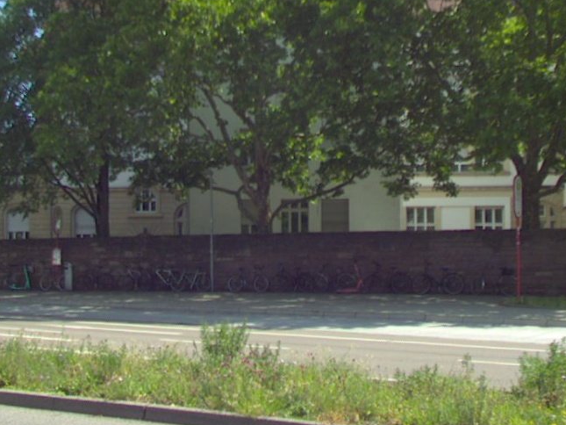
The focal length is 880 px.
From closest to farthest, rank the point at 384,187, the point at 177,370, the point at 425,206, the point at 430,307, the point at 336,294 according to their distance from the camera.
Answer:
the point at 177,370 < the point at 430,307 < the point at 336,294 < the point at 384,187 < the point at 425,206

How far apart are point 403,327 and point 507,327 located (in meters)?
2.34

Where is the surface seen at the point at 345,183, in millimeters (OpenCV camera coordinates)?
(2623, -1229, 38044)

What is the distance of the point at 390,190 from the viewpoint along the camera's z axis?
39.1m

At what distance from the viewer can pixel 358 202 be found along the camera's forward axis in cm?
4383

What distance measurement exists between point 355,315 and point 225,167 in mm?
14255

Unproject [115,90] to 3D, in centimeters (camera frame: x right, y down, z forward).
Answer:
(-583, -413, 3005)

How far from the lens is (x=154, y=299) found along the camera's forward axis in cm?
3144

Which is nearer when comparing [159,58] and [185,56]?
[185,56]

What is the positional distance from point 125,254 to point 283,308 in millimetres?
12147

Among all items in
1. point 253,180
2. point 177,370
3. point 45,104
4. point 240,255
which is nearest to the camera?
point 177,370

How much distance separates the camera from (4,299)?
113 ft

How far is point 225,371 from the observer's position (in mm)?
7710

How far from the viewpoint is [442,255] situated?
3098 centimetres

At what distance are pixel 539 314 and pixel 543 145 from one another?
1096 centimetres

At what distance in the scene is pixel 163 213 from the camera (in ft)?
189

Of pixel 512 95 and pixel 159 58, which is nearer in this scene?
pixel 512 95

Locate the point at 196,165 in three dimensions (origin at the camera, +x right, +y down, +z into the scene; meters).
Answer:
(-3.90, -2.02, 38.52)

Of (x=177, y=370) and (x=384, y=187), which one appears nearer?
(x=177, y=370)

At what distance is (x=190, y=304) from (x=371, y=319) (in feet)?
26.4

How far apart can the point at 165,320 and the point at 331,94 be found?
26.3 feet

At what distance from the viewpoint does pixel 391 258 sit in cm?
3155

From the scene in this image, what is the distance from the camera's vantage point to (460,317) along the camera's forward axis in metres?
21.3
